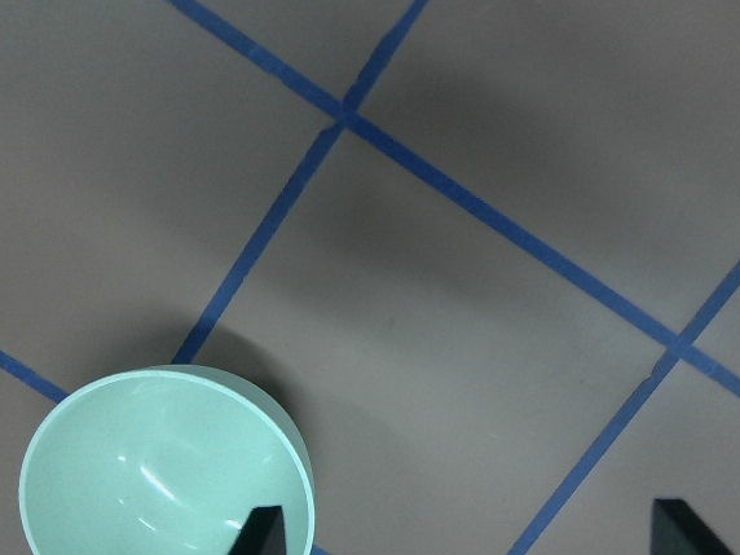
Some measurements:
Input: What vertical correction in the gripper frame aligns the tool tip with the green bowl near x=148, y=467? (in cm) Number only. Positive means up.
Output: -6.1
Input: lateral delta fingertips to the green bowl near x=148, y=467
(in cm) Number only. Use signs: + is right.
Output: -17.2
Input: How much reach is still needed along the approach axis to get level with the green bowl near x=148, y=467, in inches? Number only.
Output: 7.3
